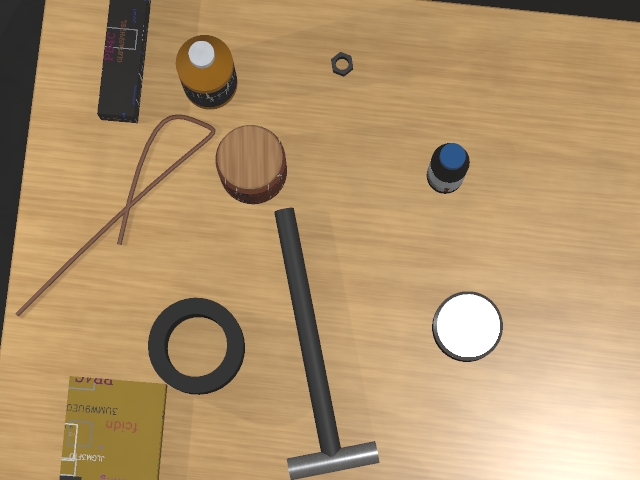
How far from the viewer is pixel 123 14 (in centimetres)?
221.5

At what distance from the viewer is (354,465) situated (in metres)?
2.161

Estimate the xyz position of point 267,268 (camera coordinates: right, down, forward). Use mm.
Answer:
(-65, 35, 2214)

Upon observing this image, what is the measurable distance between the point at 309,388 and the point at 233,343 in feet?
0.361

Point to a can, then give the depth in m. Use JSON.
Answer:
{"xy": [467, 326], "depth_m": 2.169}

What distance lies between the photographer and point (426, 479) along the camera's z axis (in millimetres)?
2180

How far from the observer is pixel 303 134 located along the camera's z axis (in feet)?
7.335

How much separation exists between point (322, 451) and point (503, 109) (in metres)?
0.484

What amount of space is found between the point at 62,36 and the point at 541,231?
0.651 meters

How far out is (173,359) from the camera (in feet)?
7.217

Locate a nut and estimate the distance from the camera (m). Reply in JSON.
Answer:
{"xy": [347, 59], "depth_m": 2.236}

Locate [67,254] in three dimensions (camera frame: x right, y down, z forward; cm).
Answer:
(-31.4, 1.8, 221.7)

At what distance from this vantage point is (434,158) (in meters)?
2.122

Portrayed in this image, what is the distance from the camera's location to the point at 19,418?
2191 millimetres

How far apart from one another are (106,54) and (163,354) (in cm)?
38.0

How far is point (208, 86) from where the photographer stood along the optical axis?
2.125 m
